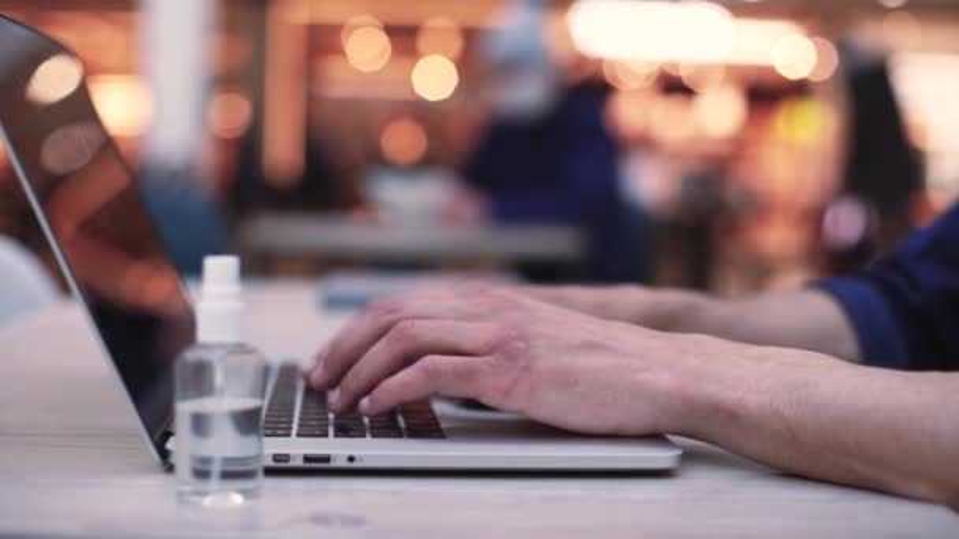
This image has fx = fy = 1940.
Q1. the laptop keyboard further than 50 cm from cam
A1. yes

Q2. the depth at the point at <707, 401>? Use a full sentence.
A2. The point at <707, 401> lies at roughly 92.2 cm from the camera.

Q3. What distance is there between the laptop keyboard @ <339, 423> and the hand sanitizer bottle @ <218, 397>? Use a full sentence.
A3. Between the laptop keyboard @ <339, 423> and the hand sanitizer bottle @ <218, 397>, the distance is 13.3 cm.

